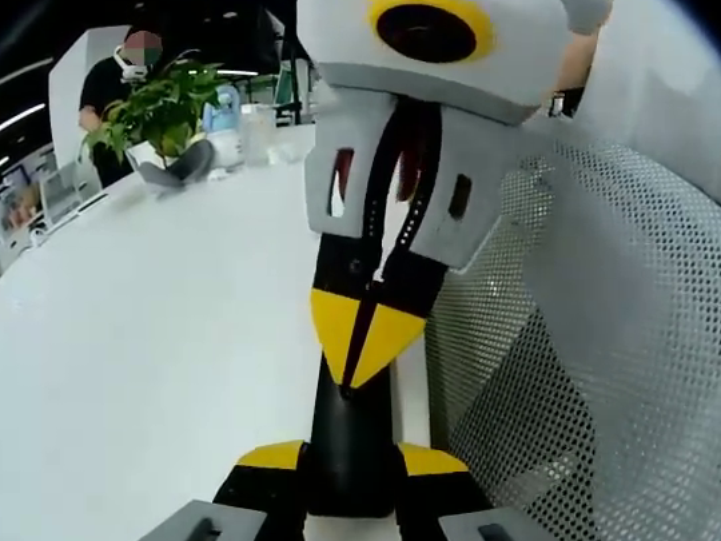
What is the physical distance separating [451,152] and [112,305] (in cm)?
30.0

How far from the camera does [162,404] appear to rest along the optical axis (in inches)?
4.92

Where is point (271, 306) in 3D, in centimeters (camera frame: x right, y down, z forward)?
(-6.4, 2.5, 19.7)

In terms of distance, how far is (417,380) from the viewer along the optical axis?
14.9 centimetres

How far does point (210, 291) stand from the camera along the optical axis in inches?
8.29

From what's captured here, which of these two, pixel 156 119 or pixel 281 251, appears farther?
pixel 156 119

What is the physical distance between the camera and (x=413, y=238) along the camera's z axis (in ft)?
0.32

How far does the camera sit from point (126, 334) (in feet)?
0.55

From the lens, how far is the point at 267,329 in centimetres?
17.9

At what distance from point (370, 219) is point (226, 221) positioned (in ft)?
0.93

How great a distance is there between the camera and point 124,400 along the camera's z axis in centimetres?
12.1

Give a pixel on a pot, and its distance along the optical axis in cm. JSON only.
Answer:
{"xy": [187, 163], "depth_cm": 49.6}

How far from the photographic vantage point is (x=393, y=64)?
69mm

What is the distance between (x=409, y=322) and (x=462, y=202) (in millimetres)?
49

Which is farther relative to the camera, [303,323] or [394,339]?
[303,323]

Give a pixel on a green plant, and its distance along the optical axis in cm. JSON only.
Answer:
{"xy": [154, 108], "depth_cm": 39.6}

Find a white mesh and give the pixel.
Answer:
(608, 346)

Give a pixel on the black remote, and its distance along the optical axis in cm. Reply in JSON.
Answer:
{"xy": [347, 426], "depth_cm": 11.0}

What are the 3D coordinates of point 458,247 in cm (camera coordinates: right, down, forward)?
(3.5, -0.9, 9.8)

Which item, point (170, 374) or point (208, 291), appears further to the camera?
point (208, 291)

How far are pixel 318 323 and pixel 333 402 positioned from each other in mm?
41
